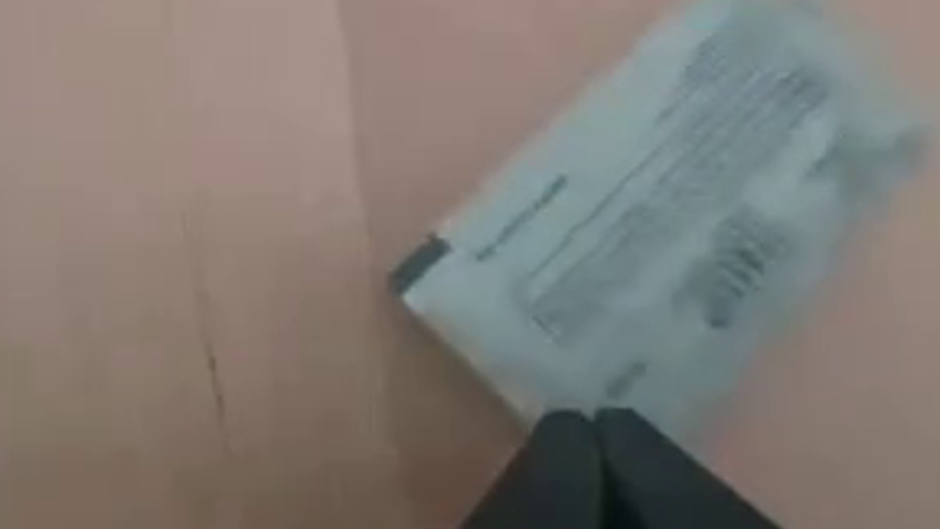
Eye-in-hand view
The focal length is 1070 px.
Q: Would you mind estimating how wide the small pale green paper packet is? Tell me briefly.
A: Best guess: 3.4 cm.
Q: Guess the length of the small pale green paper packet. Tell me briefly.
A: About 5.7 cm, I think.
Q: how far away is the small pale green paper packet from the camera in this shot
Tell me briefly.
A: Looks like 11.7 cm.
